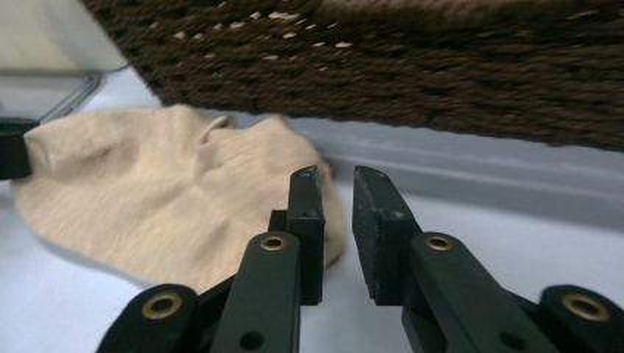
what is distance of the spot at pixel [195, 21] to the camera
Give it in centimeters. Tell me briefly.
Relative to the camera, the spot at pixel [195, 21] sits at a depth of 15.9 centimeters.
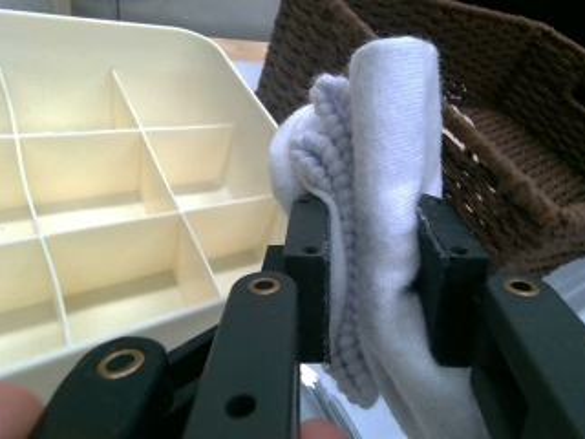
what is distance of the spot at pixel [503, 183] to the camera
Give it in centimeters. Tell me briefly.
Relative to the camera, the spot at pixel [503, 183] sits at a depth of 17.8 centimeters.
